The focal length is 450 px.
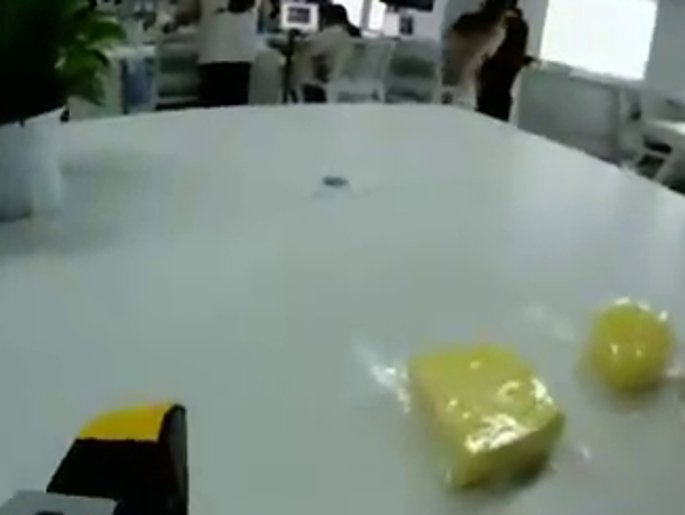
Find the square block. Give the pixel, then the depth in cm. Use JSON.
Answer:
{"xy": [484, 410], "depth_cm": 23.7}

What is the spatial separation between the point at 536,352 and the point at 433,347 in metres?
0.086

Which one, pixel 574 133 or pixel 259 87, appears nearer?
pixel 574 133

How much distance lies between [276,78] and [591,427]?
3334 mm

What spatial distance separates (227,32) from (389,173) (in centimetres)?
220.8

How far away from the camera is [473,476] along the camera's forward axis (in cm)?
22.0

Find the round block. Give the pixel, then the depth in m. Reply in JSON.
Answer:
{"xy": [631, 343], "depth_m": 0.292}

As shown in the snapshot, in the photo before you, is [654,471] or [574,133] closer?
[654,471]

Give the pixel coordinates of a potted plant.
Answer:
(7, 80)

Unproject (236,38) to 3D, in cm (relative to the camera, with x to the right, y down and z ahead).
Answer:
(-69.6, -127.1, 240.5)

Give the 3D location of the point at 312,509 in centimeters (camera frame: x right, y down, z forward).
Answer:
(-2.4, 13.9, 21.8)

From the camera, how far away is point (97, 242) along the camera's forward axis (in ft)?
1.414

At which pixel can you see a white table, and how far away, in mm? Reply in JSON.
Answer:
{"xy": [164, 268], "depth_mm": 406}

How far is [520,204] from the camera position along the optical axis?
0.610 m

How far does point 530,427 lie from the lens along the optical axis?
226mm

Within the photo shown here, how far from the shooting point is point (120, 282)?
1.241 feet

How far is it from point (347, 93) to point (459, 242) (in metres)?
2.374

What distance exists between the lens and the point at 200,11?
2354mm

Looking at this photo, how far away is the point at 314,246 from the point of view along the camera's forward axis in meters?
0.466

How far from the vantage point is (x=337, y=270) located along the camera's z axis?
43.1cm

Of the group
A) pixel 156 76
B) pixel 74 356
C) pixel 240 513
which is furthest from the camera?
pixel 156 76
